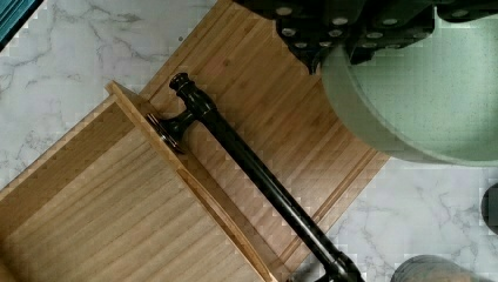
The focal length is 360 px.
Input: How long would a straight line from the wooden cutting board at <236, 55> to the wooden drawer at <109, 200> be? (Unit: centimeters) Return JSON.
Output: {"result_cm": 24.5}
